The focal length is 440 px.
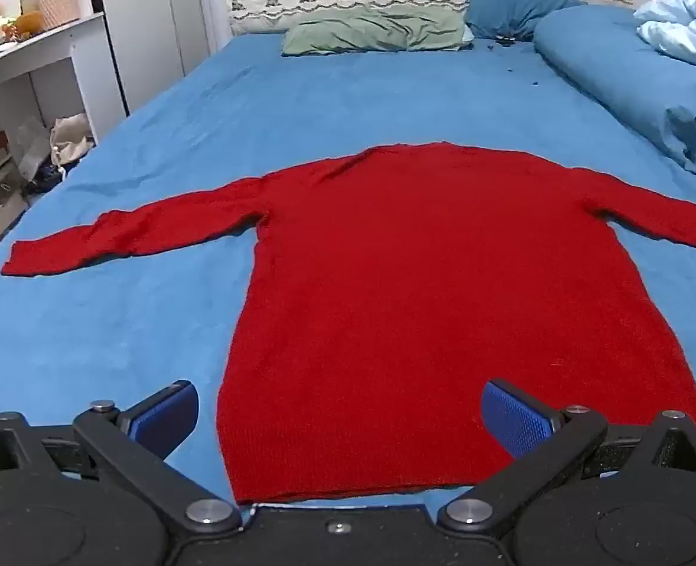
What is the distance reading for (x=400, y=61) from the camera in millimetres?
1147

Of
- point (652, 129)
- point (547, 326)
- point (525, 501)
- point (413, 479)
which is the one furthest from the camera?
point (652, 129)

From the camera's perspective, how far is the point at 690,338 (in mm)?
335

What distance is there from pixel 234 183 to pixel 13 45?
87.0cm

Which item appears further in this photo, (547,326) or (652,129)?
(652,129)

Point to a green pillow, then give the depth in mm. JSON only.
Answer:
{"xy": [374, 31], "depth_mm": 1243}

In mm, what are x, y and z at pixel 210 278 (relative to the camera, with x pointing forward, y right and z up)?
(453, -147, 5)

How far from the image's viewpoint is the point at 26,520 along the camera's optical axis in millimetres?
46

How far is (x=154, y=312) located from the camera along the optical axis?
0.415 m

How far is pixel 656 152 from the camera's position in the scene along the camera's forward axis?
64.1 centimetres

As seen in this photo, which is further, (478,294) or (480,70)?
(480,70)

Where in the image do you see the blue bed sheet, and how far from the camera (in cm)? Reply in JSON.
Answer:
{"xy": [109, 335], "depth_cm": 39.3}

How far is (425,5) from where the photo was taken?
1.425 m

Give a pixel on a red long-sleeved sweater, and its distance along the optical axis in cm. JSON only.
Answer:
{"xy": [404, 288], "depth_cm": 41.6}

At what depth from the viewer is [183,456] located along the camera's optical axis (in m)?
0.294

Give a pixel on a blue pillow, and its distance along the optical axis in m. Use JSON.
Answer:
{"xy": [516, 1], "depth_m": 1.278}

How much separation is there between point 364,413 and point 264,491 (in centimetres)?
9.4

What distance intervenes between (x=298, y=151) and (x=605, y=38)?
32.57 inches

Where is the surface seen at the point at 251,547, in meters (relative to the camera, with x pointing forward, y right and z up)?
(0.052, -0.013, -0.037)

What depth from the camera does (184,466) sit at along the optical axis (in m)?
0.287

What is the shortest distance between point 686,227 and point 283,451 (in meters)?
0.578
